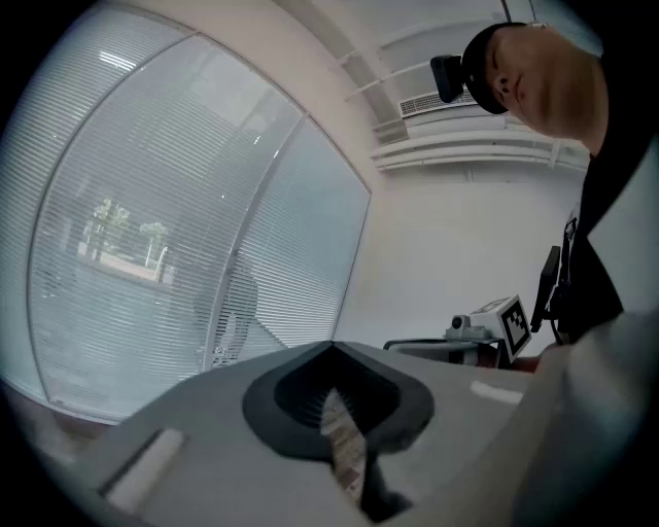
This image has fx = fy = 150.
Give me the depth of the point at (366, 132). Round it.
150 centimeters

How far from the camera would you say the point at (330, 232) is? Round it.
124 centimeters

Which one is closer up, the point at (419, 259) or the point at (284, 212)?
the point at (284, 212)

